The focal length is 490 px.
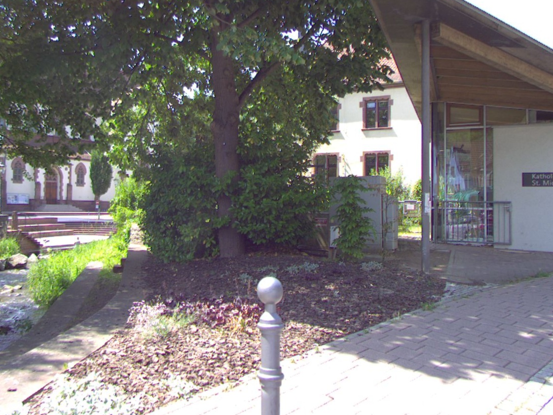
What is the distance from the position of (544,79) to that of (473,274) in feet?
14.5

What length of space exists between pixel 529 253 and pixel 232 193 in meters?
6.37

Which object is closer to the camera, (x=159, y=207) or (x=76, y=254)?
(x=159, y=207)

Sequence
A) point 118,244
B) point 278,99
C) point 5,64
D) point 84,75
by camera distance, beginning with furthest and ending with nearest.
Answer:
point 118,244 > point 278,99 > point 84,75 > point 5,64

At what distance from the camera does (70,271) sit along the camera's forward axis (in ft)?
45.5

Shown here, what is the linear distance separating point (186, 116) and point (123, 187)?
5183 mm

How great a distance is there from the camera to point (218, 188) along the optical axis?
31.1 ft

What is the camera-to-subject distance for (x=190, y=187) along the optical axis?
392 inches

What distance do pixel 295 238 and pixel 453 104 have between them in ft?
21.5

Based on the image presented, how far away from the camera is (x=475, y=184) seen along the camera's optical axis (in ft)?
44.1

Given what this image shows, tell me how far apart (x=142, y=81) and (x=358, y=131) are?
66.5 feet

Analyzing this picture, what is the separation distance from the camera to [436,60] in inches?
416

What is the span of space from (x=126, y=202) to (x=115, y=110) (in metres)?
6.19

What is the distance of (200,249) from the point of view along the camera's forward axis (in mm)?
12232

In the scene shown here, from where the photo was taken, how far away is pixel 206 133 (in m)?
11.3

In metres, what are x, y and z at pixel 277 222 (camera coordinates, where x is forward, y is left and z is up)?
(9.28, 0.01, -0.27)

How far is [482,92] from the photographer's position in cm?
1300

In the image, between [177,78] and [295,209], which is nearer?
[295,209]

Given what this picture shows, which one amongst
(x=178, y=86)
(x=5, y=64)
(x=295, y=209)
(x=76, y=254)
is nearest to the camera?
(x=295, y=209)

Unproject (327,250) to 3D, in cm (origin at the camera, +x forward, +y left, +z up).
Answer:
(1079, -104, -88)

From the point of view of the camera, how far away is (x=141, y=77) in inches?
490

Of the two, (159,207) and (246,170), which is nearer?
(246,170)

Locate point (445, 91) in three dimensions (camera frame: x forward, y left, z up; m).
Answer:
(13.25, -4.21, 2.87)
